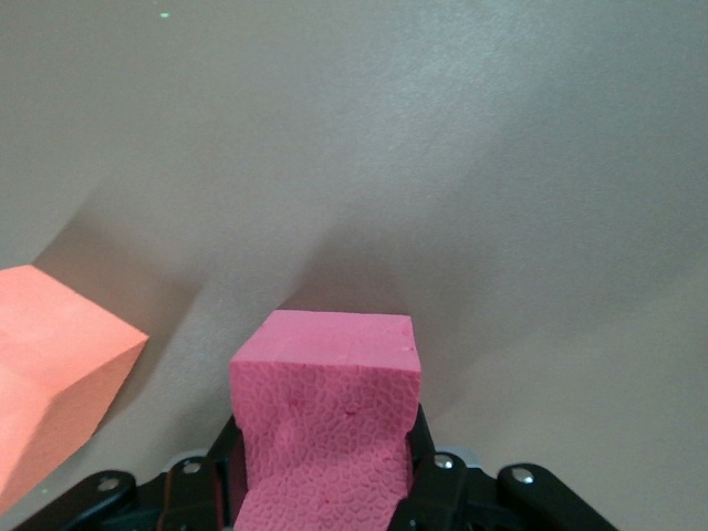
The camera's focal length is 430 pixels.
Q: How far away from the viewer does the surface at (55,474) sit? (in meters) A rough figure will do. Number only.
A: 0.21
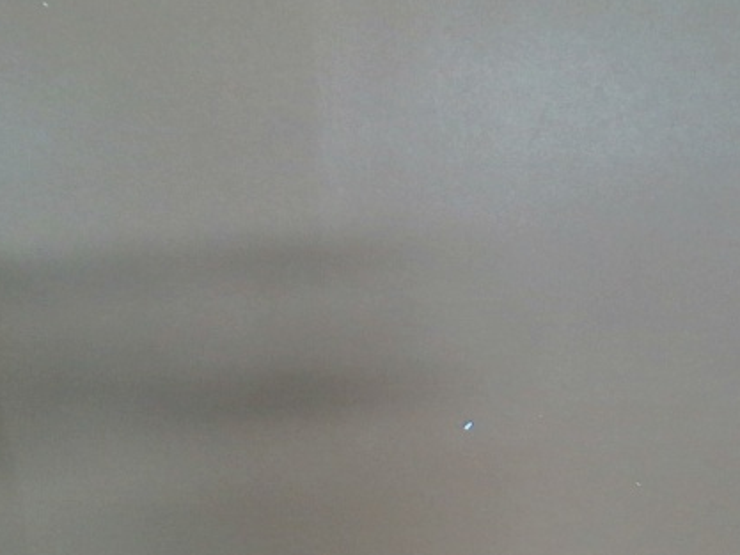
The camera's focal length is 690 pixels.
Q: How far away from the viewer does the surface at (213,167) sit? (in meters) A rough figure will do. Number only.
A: 0.50
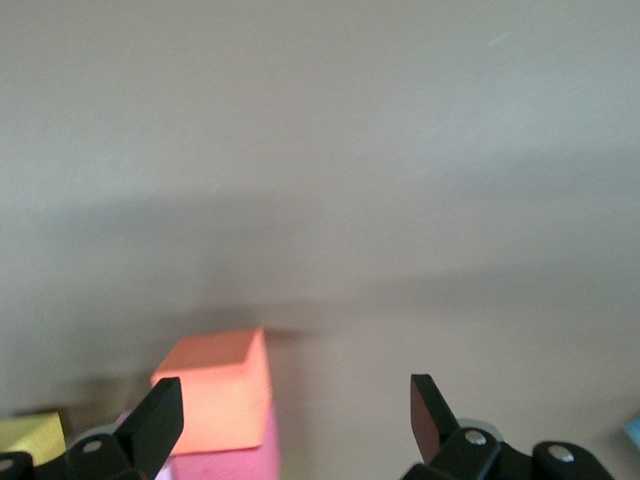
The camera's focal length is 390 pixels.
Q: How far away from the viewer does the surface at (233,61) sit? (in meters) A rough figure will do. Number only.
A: 0.27
